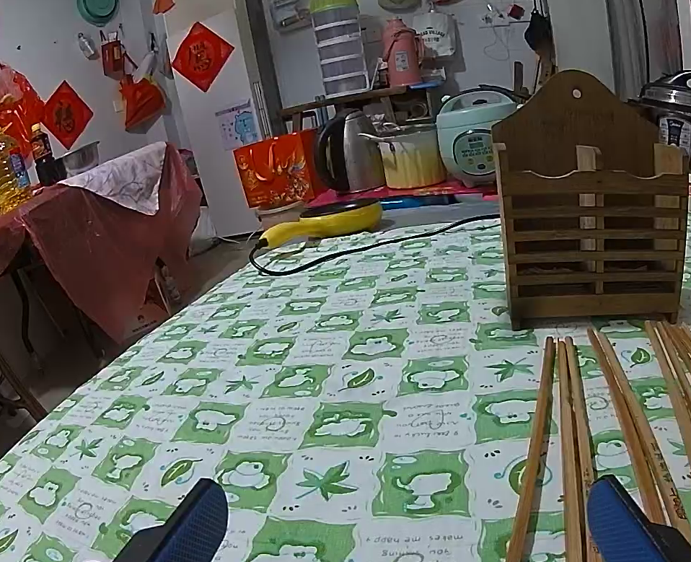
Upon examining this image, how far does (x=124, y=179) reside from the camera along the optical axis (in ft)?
5.148

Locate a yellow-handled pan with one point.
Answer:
(329, 220)

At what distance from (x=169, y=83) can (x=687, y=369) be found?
3184 mm

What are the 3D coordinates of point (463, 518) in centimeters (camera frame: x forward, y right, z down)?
(16.1, 4.8, 9.8)

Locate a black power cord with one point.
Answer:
(372,249)

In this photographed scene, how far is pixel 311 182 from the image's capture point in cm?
205.5

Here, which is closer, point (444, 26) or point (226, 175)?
point (444, 26)

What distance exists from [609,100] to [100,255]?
161.4 centimetres

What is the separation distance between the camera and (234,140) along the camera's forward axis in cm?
248.9

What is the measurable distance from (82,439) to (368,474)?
0.221 m

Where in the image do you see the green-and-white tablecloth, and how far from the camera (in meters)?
[336,444], 0.226 meters

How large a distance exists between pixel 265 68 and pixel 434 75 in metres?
0.997

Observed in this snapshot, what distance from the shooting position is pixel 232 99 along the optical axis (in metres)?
2.372

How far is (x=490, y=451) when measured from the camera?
196mm

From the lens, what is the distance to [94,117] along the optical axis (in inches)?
94.85

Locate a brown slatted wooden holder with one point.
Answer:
[596, 227]

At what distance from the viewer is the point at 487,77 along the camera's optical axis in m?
2.242

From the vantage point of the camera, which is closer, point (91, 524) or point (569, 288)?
point (91, 524)

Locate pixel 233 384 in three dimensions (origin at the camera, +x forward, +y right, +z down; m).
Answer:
(0.312, -0.083, 0.073)

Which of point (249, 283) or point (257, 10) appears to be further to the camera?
point (257, 10)

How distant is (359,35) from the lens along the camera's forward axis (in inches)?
80.69
